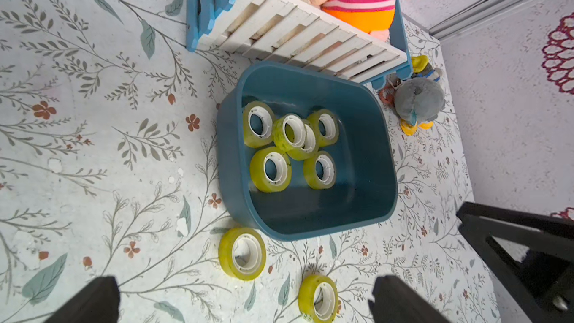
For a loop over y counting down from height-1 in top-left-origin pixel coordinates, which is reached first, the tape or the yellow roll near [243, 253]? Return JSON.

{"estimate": "the yellow roll"}

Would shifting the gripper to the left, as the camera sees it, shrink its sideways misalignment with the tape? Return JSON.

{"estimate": "no"}

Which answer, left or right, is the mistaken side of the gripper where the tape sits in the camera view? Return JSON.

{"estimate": "left"}

